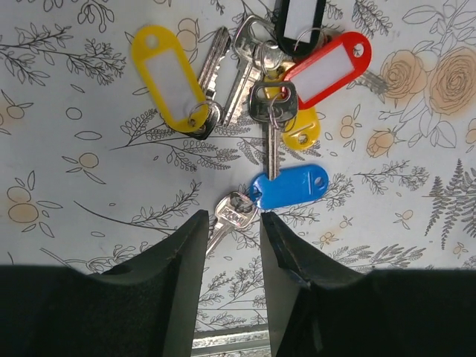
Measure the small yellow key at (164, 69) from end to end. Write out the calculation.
Real span ≈ 4.9 cm
Edges: (144, 28), (195, 129)
Span in pixels = sqrt((195 - 144)^2 + (129 - 28)^2) = 113 px
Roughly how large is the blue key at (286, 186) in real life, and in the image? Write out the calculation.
Real span ≈ 4.9 cm
Edges: (250, 194), (328, 178)
Span in pixels = sqrt((328 - 250)^2 + (194 - 178)^2) = 80 px
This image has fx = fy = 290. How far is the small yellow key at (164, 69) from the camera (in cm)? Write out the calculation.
Distance = focal length * real span / span in pixels = 290 * 4.9 / 113 = 12.6 cm
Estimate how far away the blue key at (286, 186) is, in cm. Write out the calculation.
Distance = focal length * real span / span in pixels = 290 * 4.9 / 80 = 17.8 cm
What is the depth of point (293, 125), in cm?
15.2
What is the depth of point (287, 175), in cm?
16.6
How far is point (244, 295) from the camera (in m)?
0.197
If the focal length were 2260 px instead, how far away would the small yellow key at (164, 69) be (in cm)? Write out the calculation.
Distance = focal length * real span / span in pixels = 2260 * 4.9 / 113 = 98.0 cm
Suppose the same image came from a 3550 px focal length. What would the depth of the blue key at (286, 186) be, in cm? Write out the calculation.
Distance = focal length * real span / span in pixels = 3550 * 4.9 / 80 = 217.4 cm
